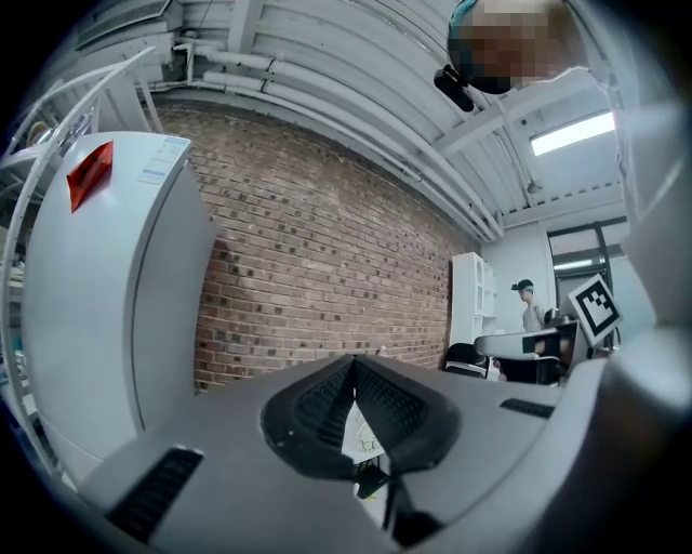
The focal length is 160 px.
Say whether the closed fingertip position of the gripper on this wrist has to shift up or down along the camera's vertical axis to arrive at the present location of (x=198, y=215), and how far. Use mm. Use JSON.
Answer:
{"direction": "up", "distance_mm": 252}

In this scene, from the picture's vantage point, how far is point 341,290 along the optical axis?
1.038 metres

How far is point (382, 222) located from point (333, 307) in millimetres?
786

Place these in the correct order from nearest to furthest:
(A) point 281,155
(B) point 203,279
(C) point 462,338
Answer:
(B) point 203,279, (A) point 281,155, (C) point 462,338

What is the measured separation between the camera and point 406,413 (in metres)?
0.059

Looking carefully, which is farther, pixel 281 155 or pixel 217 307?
pixel 281 155

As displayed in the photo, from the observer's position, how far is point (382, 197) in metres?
1.319

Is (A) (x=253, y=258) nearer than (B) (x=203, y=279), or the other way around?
(B) (x=203, y=279)

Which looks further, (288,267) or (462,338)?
(462,338)

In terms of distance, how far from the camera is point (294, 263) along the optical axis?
3.019 ft

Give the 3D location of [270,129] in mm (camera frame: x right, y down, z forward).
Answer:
(-559, -1082, 914)

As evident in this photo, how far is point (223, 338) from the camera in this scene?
0.692 metres

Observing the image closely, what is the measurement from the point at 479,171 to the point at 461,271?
1.264 metres

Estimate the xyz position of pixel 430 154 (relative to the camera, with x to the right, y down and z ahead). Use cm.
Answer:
(70.6, -100.3, 109.1)

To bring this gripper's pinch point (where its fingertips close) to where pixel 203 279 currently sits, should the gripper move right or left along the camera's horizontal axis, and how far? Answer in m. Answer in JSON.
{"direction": "left", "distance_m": 0.683}

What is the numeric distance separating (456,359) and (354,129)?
2199 millimetres

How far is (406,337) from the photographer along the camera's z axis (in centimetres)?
126.5

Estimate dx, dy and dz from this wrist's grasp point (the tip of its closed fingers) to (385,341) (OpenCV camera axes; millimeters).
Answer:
(288, 449, 1050)

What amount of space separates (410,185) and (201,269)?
188.6cm

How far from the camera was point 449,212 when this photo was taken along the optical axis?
1866 mm

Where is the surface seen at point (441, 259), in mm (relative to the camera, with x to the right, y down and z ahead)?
(1048, -169, 1642)

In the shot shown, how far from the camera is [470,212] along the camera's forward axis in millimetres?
1656

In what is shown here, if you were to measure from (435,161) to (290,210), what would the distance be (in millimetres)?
1275

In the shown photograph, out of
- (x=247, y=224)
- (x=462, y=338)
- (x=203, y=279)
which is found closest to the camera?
(x=203, y=279)

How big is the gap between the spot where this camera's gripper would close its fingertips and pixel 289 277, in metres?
0.853

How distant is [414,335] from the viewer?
1.315m

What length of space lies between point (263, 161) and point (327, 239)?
680 mm
